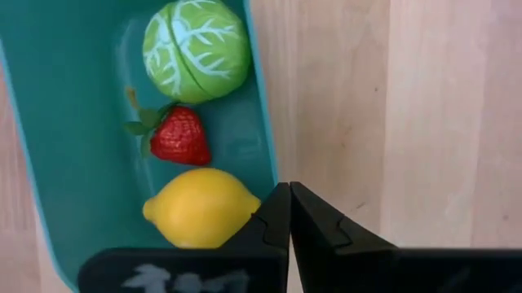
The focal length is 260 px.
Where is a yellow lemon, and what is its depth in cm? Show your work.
Location: (201, 207)
Edge pixels: (168, 240), (233, 176)
Apparent span = sqrt((233 - 168)^2 + (240 - 176)^2) = 91 px
True span: about 4.1 cm
Depth = focal length * true span / apparent span = 260 * 4.1 / 91 = 11.7 cm
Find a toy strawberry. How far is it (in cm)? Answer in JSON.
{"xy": [176, 143], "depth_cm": 13.7}
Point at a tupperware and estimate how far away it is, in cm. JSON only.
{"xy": [71, 40], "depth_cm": 13.0}
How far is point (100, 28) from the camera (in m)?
0.143
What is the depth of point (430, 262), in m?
0.034
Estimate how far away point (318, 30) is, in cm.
14.5
